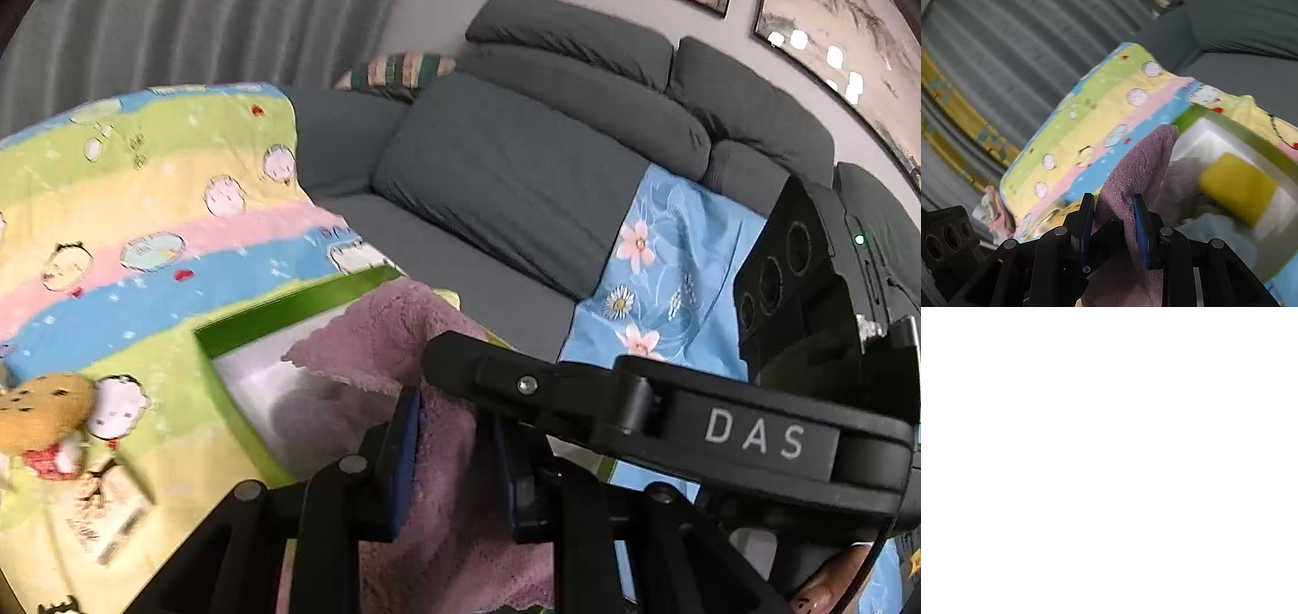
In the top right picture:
1. What is the direct line distance between the pink towel near [1142, 158] and the yellow sponge near [1237, 186]? Use m. A rough figure will do.
0.13 metres
2. Straight-line distance, point [1111, 47] to point [1222, 96]? Use m. A rough figure will do.
0.88 metres
3. In three-dimensional space, how far apart are point [1150, 184] and point [1087, 175]? Use m. A rough figure will do.
0.42 metres
4. What depth would a depth sensor at the camera report for point [1222, 96]? Use m. A rough figure will do.
0.33 metres
5. Is the yellow sponge near [1237, 186] nearer the camera than the pink towel near [1142, 158], or is it the reverse?
the pink towel
6. Point [1138, 67] and point [1065, 38]: distance? Use m. A rough figure will do.
0.63 metres
